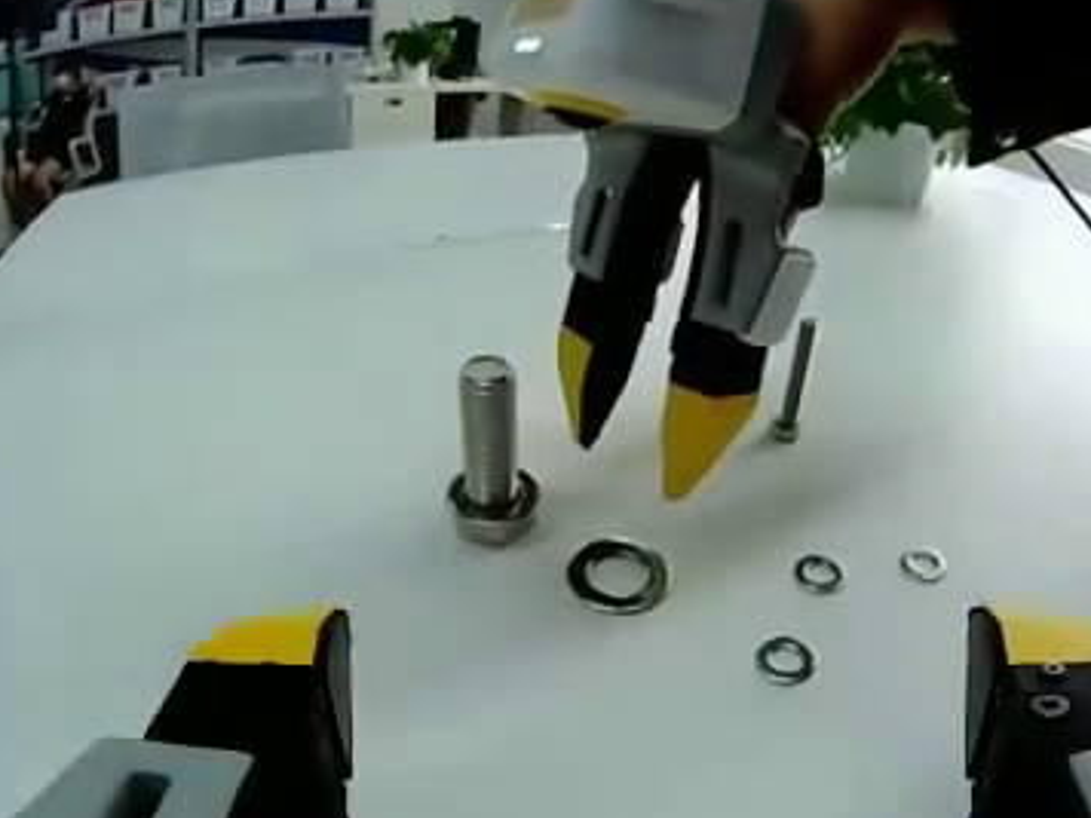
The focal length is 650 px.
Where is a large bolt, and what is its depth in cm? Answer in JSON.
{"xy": [491, 497], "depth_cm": 22.6}
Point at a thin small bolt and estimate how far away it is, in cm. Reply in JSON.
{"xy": [783, 427], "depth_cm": 31.2}
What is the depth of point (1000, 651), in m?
0.09
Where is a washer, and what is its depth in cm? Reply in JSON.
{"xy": [608, 549], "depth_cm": 23.1}
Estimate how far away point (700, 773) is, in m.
0.15
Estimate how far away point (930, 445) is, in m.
0.32
